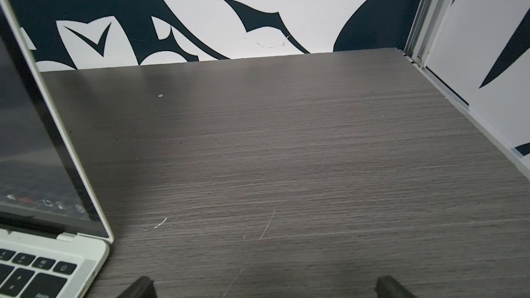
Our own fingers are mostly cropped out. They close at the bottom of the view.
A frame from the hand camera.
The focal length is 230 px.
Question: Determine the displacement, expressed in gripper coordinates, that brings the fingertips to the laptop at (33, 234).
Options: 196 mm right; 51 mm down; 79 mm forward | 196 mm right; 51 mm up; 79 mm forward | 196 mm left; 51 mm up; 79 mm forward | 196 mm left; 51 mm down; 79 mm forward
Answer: 196 mm left; 51 mm down; 79 mm forward

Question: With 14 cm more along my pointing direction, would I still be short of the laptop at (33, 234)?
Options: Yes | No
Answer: No

